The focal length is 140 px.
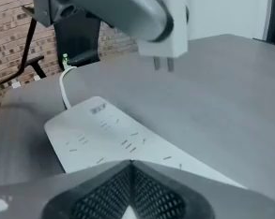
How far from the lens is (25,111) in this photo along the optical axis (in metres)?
0.220

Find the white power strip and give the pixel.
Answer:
[102,133]

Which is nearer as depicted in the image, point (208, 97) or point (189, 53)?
point (208, 97)

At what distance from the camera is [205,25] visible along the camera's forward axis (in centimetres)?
138.0

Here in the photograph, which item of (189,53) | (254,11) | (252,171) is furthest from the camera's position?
(254,11)

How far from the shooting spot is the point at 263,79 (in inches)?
10.32

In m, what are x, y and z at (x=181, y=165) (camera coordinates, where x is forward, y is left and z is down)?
(0.113, -0.037, 0.047)

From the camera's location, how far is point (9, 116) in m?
0.210

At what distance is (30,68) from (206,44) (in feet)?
4.889

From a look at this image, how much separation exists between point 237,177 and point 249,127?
81 mm

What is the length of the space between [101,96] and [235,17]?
1623 millimetres

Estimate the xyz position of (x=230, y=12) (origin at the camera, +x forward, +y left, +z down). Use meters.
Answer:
(1.103, -0.970, -0.963)

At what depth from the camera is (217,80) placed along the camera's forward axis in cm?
26.7

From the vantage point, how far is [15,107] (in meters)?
0.233

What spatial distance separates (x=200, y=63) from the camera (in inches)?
13.47

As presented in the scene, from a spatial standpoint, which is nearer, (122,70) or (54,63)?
(122,70)

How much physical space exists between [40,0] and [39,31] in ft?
4.626

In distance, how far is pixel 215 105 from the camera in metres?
0.206
